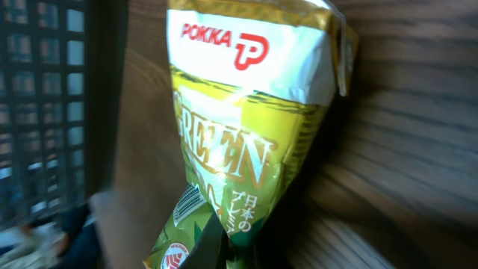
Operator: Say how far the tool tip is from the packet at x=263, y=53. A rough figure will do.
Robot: That's about 0.06 meters.
